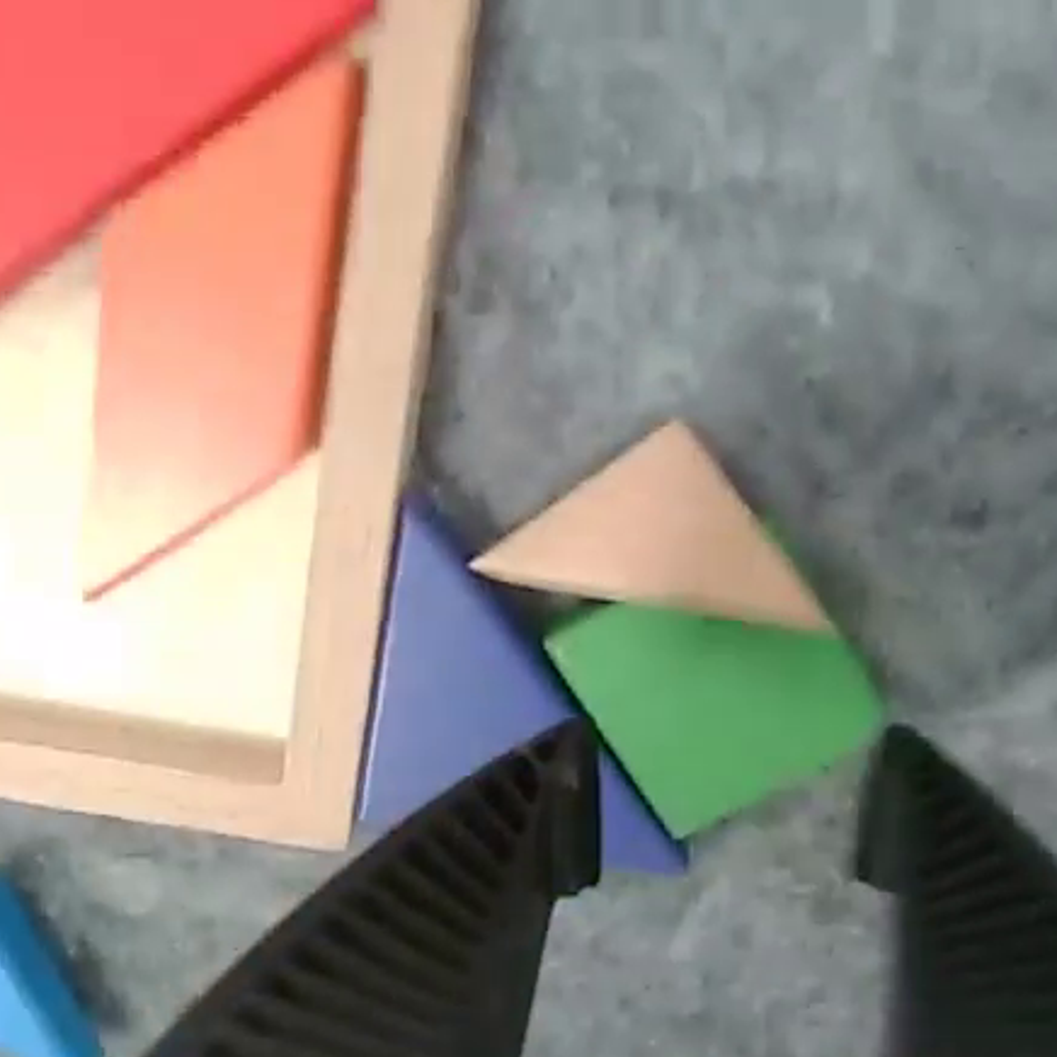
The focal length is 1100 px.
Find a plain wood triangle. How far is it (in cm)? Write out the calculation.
Pixel: (658, 539)
Opposite edges: (649, 605), (676, 420)
Span in pixels = √((676 − 649)² + (605 − 420)²) = 187 px
Real span ≈ 2.4 cm
Depth = focal length × real span / span in pixels = 1100 × 2.4 / 187 = 14.1 cm
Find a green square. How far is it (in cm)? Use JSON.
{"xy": [713, 706], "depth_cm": 14.9}
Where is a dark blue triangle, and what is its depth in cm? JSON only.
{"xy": [452, 689], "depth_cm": 14.8}
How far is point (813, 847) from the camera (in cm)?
16.3
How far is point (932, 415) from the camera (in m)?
0.145
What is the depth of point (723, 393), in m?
0.144
